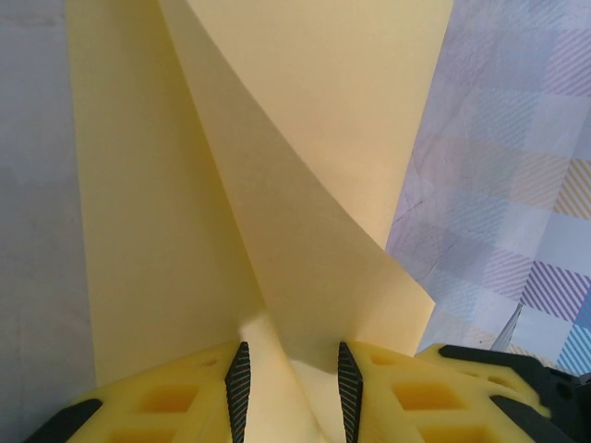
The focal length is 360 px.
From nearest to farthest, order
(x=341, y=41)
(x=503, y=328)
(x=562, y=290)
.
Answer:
(x=341, y=41)
(x=503, y=328)
(x=562, y=290)

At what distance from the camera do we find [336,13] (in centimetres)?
7.9

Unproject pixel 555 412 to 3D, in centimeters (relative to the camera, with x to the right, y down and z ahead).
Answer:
(9.2, 6.6, 12.5)

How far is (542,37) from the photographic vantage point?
20.9 cm

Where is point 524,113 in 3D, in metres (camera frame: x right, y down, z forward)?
(0.150, -0.070, 0.231)

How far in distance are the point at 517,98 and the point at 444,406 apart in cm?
20.6

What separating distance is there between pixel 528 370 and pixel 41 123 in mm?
166

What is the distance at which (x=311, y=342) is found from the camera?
10.4cm

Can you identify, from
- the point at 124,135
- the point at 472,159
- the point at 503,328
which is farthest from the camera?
the point at 503,328

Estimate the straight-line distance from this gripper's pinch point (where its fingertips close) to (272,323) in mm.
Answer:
11

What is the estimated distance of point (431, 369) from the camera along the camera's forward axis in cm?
7.1

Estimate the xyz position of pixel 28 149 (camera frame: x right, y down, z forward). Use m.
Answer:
(-0.035, -0.010, 0.047)

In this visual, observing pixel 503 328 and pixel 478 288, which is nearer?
pixel 478 288

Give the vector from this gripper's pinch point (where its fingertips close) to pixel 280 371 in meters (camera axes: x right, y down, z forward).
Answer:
(-0.004, 0.009, 0.015)

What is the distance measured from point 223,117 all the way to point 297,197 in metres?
0.027

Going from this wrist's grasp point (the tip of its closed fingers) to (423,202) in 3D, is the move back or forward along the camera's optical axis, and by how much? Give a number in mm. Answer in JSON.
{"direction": "forward", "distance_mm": 60}

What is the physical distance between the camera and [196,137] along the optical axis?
0.064 metres

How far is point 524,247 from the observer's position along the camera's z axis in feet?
1.381

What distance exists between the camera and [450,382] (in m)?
0.066

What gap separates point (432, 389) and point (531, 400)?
0.288ft

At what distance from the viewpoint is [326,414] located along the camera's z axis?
0.125 metres

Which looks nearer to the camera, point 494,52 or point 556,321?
point 494,52

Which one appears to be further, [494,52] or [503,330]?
[503,330]

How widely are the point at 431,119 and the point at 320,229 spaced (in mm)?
74

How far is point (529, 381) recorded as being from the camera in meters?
0.132

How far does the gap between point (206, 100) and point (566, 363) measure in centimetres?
77.6

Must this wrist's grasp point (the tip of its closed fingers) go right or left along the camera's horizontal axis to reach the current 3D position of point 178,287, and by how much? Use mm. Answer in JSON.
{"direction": "left", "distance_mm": 23}
